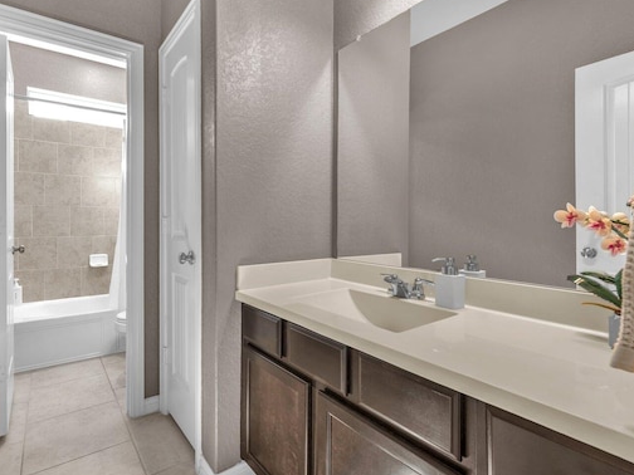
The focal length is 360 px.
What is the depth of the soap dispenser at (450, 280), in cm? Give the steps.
Edge pixels: (447, 257), (450, 310)
True size ≈ 17.5 cm
Apparent size = sqrt((450 - 447)^2 + (310 - 257)^2) = 53 px
Depth = focal length * true size / apparent size = 360 * 17.5 / 53 = 118.9 cm
